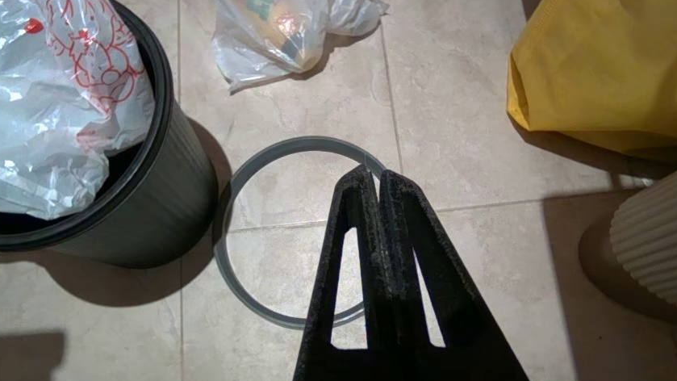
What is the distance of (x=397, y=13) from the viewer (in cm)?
76.5

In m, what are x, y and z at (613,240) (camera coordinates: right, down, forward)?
(0.300, 0.055, 0.561)

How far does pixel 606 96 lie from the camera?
567 millimetres

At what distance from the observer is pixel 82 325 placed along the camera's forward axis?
65.7 centimetres

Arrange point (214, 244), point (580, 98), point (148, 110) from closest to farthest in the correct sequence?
point (148, 110) → point (580, 98) → point (214, 244)

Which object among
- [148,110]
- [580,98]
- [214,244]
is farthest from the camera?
[214,244]

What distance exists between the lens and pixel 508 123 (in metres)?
0.710

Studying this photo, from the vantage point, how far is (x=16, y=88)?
1.469 feet

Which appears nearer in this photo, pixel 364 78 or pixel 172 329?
pixel 172 329

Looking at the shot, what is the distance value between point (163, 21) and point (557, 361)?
0.706 meters

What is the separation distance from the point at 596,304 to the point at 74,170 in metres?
0.593

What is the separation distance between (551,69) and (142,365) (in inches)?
24.00

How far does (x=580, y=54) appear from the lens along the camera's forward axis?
0.569 metres

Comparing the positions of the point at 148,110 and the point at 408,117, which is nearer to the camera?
the point at 148,110

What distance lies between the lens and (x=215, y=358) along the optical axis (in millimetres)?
635

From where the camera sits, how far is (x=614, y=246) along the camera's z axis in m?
0.562

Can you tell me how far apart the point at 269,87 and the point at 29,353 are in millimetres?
467

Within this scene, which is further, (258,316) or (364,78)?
(364,78)

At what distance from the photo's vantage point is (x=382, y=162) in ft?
2.319

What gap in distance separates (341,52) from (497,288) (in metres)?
0.388

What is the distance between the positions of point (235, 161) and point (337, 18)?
0.770ft

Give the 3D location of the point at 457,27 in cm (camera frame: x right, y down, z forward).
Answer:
(17.1, -23.4, 75.5)

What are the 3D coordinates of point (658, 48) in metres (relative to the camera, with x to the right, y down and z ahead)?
(0.310, -0.137, 0.503)
